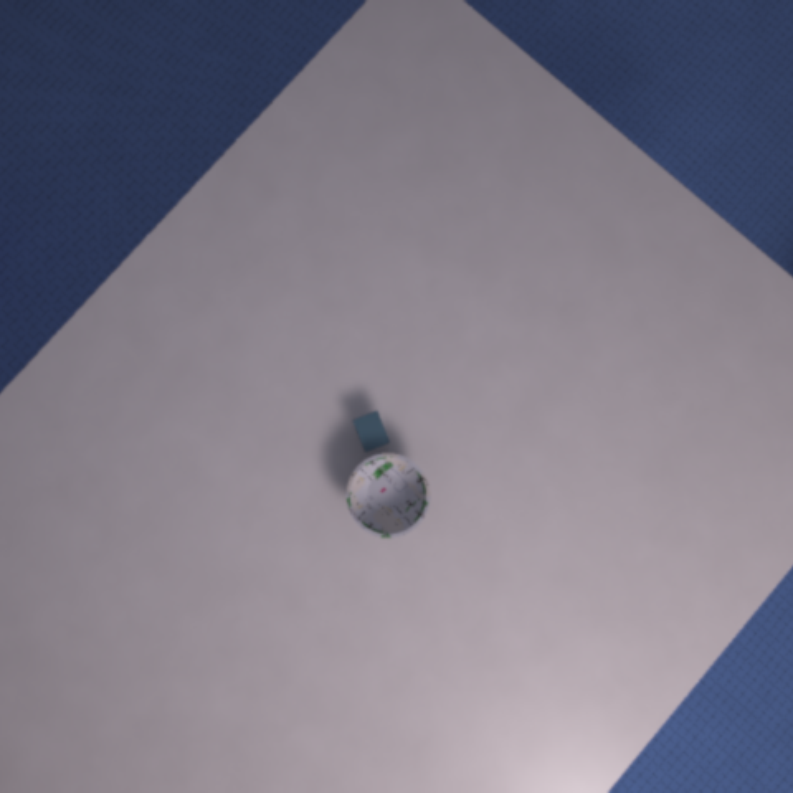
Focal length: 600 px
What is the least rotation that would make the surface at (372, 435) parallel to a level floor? Roughly 0°.
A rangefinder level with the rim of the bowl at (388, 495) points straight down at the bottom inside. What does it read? Roughly 3.3 centimeters.
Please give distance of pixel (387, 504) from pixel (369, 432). Roughly 10.7 centimeters.
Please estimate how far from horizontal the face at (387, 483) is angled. Roughly 2°.
